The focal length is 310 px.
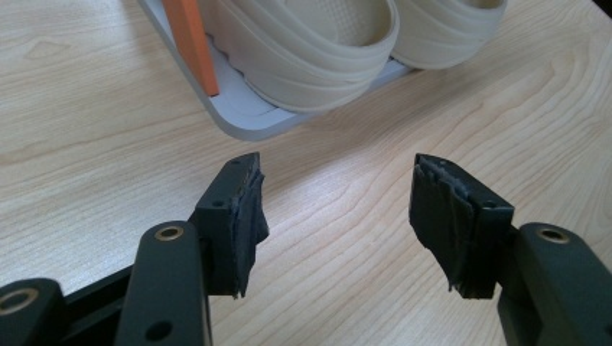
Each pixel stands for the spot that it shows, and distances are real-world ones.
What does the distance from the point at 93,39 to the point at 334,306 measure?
0.20 meters

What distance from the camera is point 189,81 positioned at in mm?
188

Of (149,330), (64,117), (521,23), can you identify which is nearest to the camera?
(149,330)

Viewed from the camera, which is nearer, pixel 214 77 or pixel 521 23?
pixel 214 77

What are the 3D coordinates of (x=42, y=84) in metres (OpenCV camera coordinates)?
(-0.139, -0.047, 0.164)

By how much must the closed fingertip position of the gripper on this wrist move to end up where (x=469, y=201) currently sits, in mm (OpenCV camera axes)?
(29, -1, -39)

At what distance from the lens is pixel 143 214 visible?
152mm

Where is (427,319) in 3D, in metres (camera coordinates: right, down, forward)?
(0.067, 0.081, 0.172)

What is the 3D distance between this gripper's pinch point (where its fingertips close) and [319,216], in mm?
68

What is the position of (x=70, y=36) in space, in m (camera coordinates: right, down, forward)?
(-0.137, -0.079, 0.180)

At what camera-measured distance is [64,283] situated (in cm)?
13.2

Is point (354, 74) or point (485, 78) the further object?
point (485, 78)

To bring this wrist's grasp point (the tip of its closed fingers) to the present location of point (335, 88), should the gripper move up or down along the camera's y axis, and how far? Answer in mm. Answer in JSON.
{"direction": "up", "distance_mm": 53}

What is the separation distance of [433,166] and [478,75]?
236 mm

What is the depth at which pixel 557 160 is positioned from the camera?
10.32 inches

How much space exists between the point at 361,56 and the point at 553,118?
0.24 m

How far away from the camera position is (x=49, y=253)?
135mm

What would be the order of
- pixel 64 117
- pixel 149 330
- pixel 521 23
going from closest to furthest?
pixel 149 330, pixel 64 117, pixel 521 23

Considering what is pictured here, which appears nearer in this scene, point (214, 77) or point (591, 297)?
point (591, 297)

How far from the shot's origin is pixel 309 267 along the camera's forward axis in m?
0.17

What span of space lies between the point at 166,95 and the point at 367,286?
0.16 metres

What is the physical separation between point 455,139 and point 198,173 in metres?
0.19

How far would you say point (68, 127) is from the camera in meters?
0.16

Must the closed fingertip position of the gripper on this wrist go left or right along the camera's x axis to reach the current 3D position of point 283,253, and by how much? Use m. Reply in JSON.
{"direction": "left", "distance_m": 0.021}

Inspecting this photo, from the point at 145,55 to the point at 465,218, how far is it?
196mm

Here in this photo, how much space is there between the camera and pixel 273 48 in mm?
157

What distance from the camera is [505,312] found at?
0.232ft
